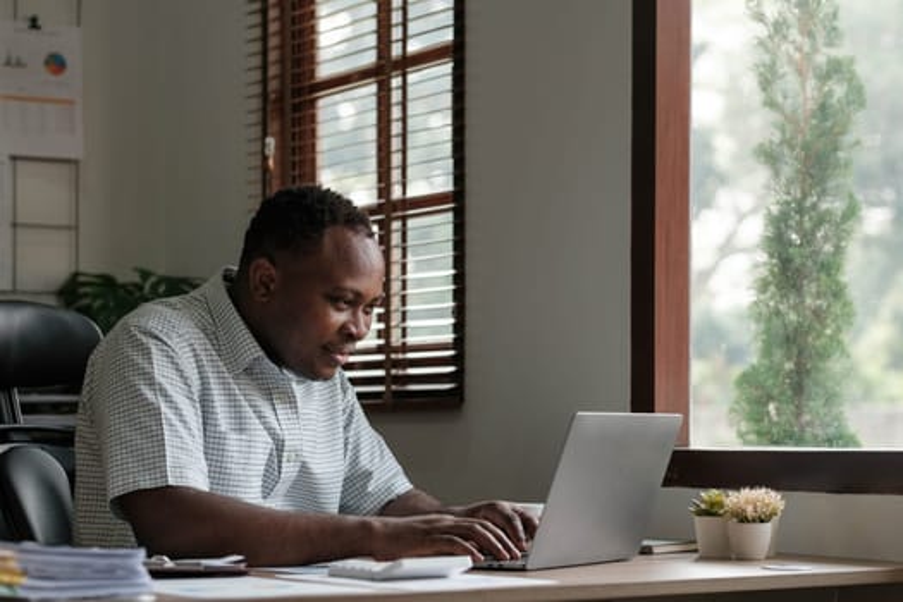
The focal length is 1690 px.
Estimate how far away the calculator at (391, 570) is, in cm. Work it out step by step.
Edge pixels: (327, 572), (471, 566)
True span ~ 18.4 cm
Span in the image = sqrt((471 - 327)**2 + (572 - 566)**2) = 144 px
Distance = focal length * true span / span in the image = 1690 * 18.4 / 144 = 215.9 cm
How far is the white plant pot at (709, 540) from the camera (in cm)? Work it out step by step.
Edge pixels: (711, 516), (711, 559)
True span ~ 7.2 cm
Span in the image = 559 - 516 = 43 px
Distance = focal length * true span / span in the image = 1690 * 7.2 / 43 = 283.0 cm
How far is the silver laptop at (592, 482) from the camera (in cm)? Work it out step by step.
Edge pixels: (480, 566), (680, 415)
True span ~ 37.3 cm
Span in the image = sqrt((680 - 480)**2 + (566 - 415)**2) = 251 px
Distance = focal length * true span / span in the image = 1690 * 37.3 / 251 = 251.1 cm
